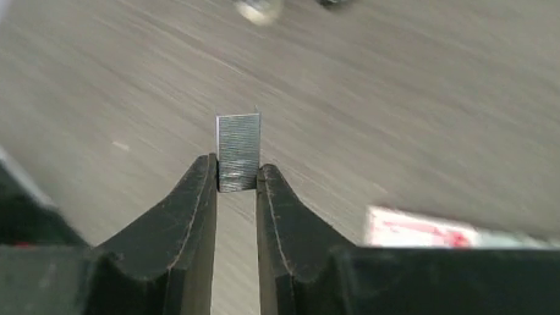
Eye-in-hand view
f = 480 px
lens-to-staples distance: 0.140 m.
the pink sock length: Pink sock not found.
